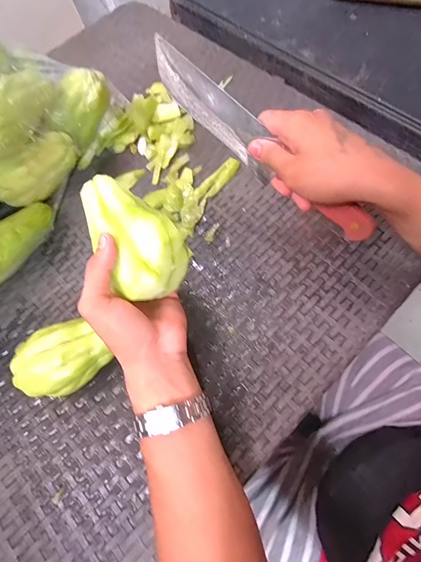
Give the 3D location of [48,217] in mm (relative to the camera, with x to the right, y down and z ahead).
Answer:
(-214, -84, 424)

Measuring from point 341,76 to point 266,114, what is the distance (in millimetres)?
254

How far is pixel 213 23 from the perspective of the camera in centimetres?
56.4

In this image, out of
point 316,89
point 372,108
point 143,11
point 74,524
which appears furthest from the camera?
point 143,11

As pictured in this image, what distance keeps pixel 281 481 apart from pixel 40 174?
1.741 ft

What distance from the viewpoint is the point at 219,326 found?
0.38 metres

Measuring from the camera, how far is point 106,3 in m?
1.04

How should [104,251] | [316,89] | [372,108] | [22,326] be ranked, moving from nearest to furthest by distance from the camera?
1. [104,251]
2. [22,326]
3. [372,108]
4. [316,89]

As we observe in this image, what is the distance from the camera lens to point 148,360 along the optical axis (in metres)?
0.28

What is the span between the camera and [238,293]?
0.39 meters

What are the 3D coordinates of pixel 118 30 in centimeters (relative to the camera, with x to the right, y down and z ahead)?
(-16.9, -46.0, 58.9)

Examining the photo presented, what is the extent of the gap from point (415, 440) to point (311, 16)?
667mm

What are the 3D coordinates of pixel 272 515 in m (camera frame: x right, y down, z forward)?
(0.086, 0.321, 0.440)

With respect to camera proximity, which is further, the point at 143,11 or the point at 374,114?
the point at 143,11

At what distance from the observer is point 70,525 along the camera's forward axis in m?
0.32

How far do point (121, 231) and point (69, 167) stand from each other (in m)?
0.20

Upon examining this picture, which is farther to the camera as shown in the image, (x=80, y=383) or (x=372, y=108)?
(x=372, y=108)

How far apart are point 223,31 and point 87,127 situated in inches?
12.73

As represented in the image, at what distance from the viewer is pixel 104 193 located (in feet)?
0.97

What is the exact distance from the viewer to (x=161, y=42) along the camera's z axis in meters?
0.33

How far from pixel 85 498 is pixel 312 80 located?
62.8 cm

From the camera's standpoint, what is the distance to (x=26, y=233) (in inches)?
15.86

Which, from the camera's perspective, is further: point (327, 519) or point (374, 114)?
point (374, 114)
